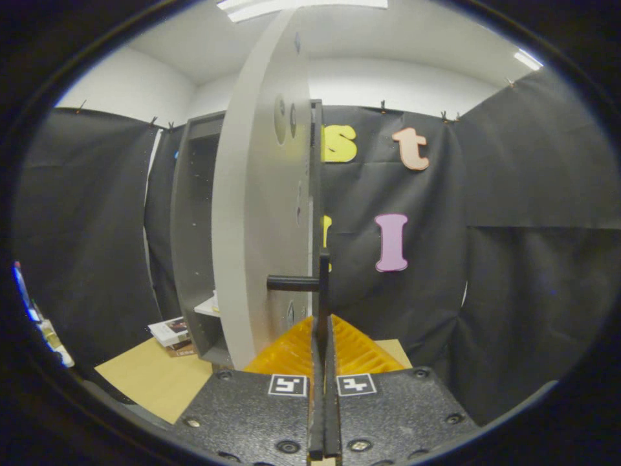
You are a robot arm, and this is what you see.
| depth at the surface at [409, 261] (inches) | 43.1 |
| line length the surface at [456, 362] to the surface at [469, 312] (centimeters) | 43.1 |
